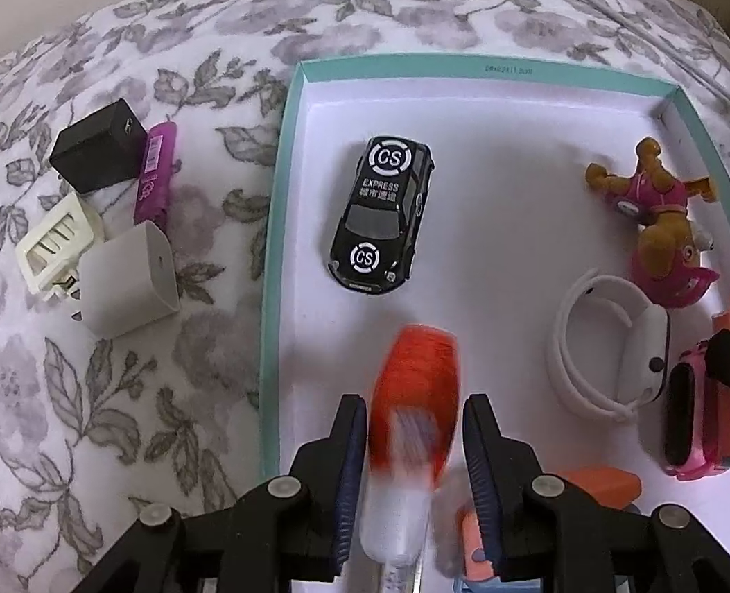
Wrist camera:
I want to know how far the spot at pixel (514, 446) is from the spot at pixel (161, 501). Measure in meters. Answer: Around 0.151 meters
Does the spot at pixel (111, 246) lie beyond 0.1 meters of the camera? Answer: Yes
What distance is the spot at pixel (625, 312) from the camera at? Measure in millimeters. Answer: Around 164 millimeters
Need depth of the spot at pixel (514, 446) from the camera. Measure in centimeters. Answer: Around 8.9 centimeters
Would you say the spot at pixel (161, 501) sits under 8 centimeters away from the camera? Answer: No
